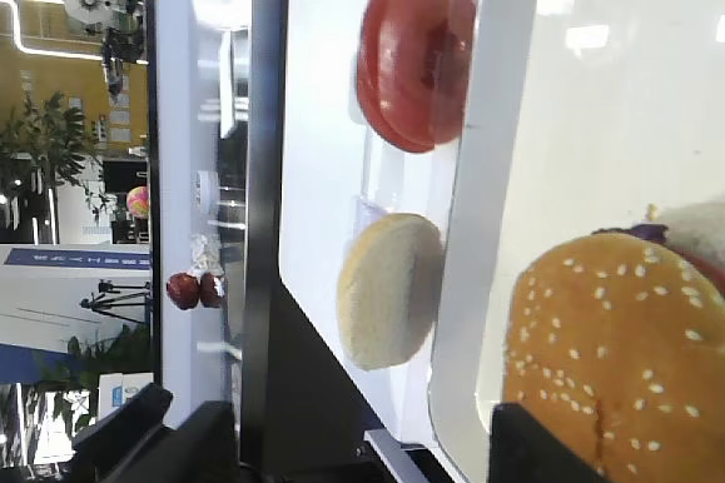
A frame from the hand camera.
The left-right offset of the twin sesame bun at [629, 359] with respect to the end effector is 6 centimeters to the right.
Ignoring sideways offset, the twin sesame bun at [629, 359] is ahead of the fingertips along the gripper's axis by 3 centimeters.
